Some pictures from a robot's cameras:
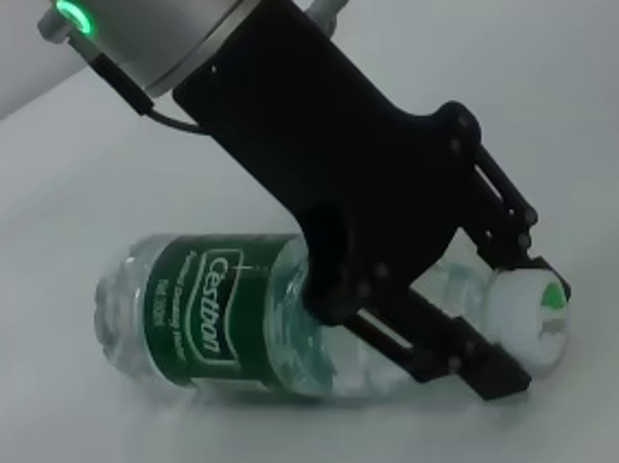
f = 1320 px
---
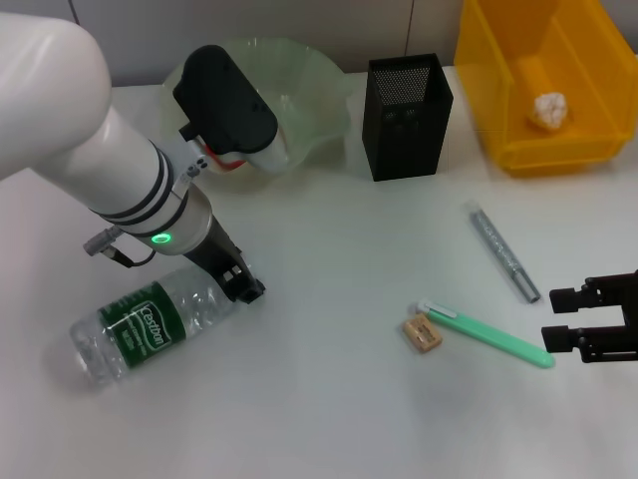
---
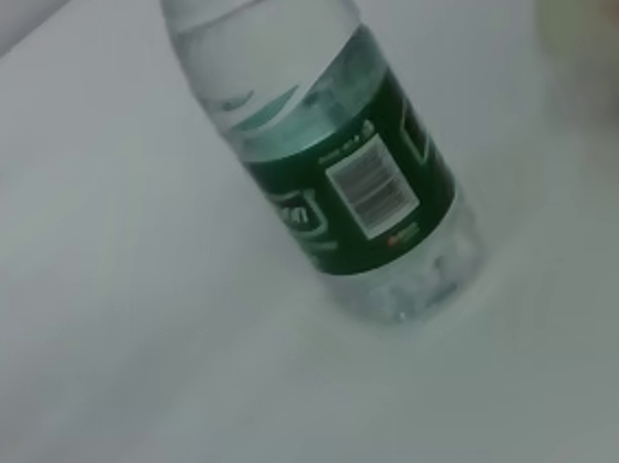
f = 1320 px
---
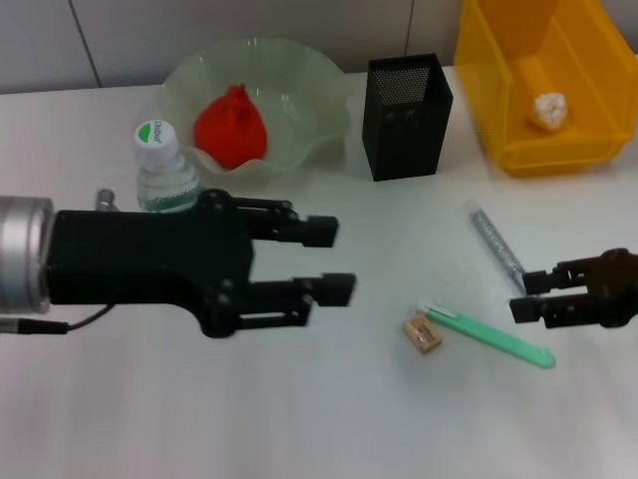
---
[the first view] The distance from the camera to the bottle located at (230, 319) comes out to 46.5 centimeters.
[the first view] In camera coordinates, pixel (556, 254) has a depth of 50.9 centimeters.
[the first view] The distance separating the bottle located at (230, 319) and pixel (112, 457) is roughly 9.8 centimeters.
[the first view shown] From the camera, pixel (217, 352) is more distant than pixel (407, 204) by 7.5 centimeters.
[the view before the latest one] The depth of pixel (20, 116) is 82.4 centimeters.
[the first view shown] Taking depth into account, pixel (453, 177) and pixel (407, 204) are 1.9 centimeters apart.
